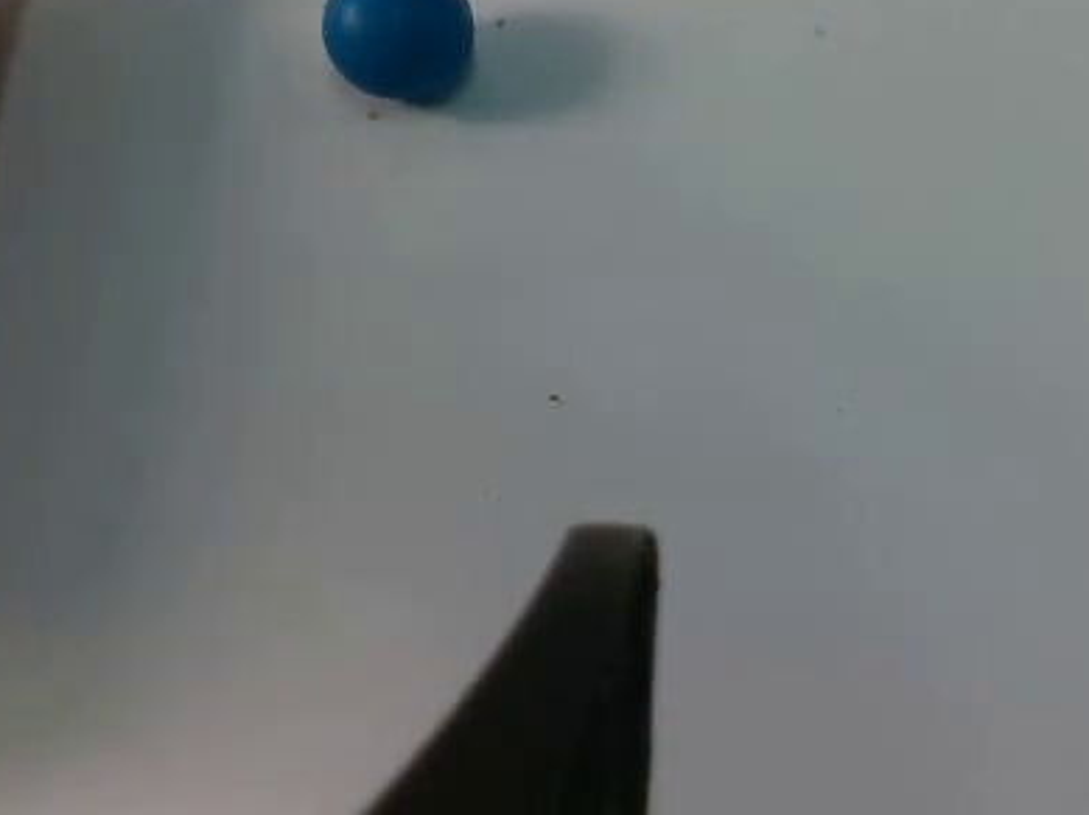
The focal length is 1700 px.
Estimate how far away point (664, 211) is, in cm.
47.5
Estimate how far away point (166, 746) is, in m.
0.399
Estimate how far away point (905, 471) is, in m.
0.417
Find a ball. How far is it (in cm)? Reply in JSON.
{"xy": [396, 26], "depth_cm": 48.0}
